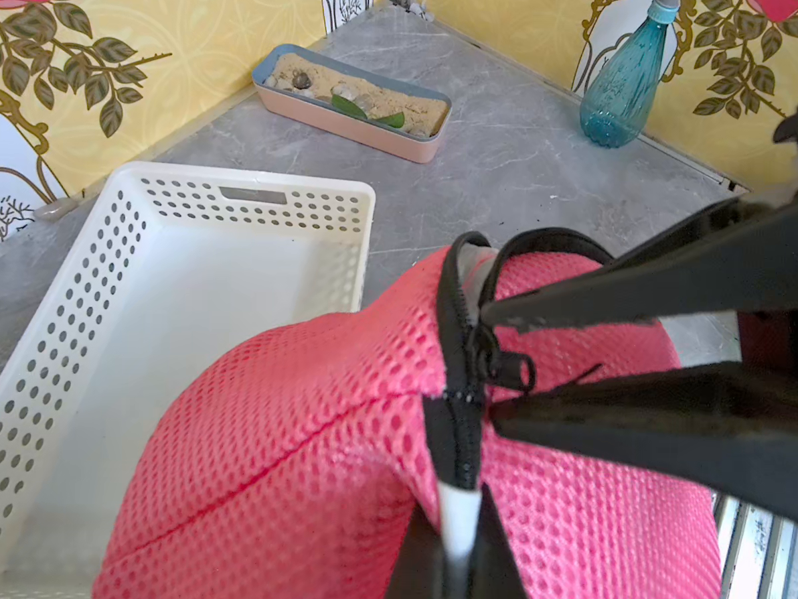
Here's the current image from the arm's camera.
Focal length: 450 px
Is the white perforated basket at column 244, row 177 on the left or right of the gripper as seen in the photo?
That's left.
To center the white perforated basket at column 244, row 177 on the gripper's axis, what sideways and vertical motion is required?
Move the gripper 0.206 meters left and 0.056 meters down.
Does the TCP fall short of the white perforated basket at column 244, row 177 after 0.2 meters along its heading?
yes
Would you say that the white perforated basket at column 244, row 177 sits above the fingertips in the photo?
Yes.
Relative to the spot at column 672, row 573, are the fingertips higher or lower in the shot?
In the shot, the fingertips appear higher than the spot at column 672, row 573.
